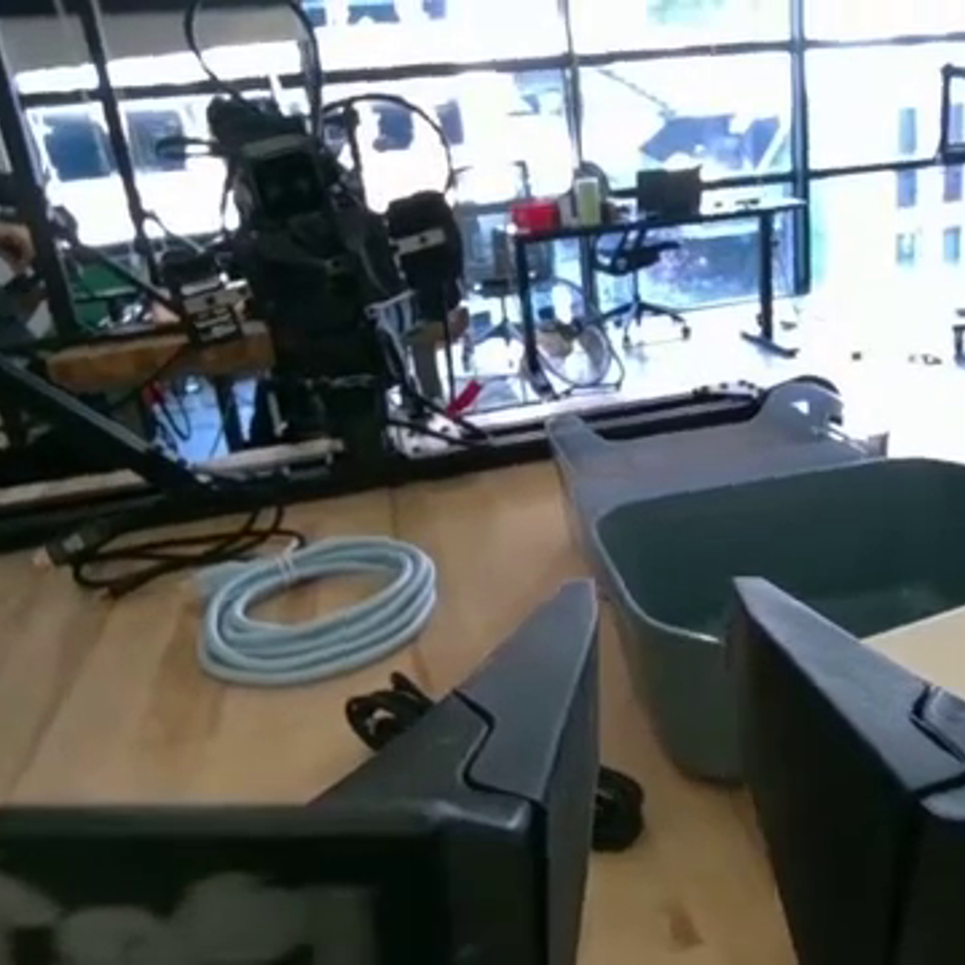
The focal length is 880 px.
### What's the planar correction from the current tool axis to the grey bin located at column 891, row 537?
14.9 centimeters right, 14.7 centimeters down.

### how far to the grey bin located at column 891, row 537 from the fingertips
Around 40.6 centimeters.

